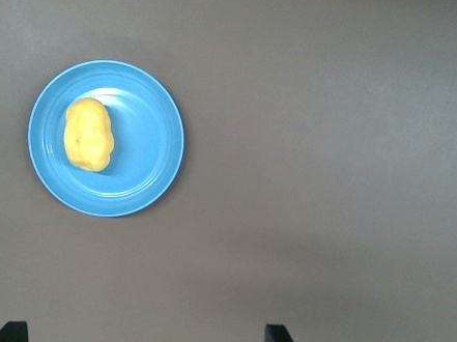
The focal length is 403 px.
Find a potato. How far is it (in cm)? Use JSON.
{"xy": [88, 136], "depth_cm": 48.0}
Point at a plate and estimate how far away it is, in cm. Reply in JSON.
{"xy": [153, 157], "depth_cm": 52.9}
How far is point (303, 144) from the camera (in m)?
0.54
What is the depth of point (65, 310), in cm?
56.9
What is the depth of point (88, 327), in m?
0.57
